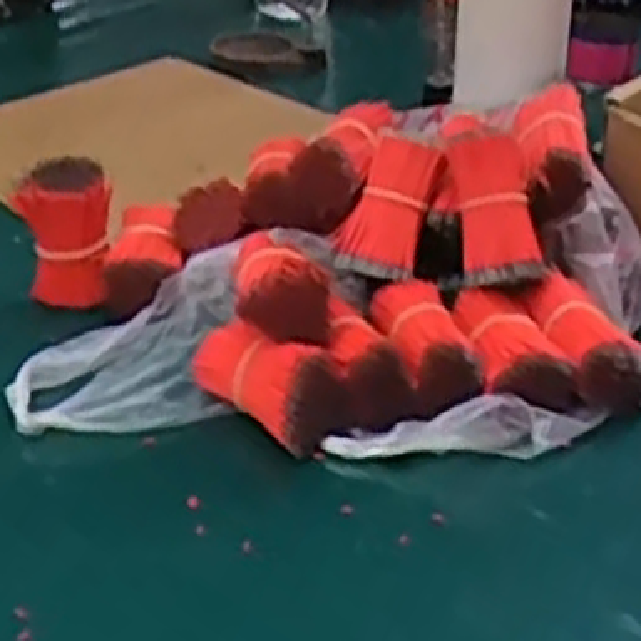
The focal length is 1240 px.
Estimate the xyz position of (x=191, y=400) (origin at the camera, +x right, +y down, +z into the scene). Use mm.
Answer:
(-55, 34, 543)

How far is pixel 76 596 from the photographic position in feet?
1.45

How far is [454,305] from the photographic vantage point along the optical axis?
0.57 metres

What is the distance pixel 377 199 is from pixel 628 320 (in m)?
0.13

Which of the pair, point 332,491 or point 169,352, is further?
point 169,352

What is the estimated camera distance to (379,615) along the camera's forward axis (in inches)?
17.21

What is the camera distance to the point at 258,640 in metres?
0.42

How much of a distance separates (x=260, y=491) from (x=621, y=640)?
0.15 metres

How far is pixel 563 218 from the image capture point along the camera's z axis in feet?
1.86

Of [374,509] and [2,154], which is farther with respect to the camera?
[2,154]

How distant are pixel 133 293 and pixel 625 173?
255 mm

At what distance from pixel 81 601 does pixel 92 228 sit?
20.0cm

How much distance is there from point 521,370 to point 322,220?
0.414 ft

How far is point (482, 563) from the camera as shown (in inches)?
18.04

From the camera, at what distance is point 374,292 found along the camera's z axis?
56.2 cm

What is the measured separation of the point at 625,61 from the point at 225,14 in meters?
0.35

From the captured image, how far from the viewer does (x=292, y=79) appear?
2.886 feet

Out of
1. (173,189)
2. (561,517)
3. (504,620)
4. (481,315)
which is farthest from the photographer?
(173,189)

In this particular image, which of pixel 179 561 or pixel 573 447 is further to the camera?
pixel 573 447

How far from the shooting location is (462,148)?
0.55m

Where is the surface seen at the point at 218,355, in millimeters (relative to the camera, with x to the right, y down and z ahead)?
(-43, 15, 532)

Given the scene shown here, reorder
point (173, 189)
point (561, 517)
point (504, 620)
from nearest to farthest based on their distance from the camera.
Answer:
point (504, 620) → point (561, 517) → point (173, 189)

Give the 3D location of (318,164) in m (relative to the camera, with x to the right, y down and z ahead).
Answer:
(-0.001, -0.071, 0.561)
